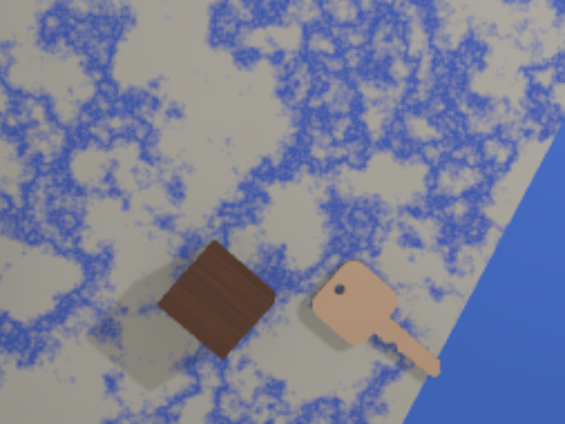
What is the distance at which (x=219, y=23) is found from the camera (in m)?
0.205

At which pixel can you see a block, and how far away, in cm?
(217, 300), 20.1 cm

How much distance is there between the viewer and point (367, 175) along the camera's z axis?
0.211m

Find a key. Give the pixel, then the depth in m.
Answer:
[367,313], 0.213 m

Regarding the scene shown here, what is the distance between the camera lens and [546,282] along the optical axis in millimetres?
215

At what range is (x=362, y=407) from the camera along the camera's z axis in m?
0.220

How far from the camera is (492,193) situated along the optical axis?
21.1 cm

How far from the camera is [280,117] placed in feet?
0.684
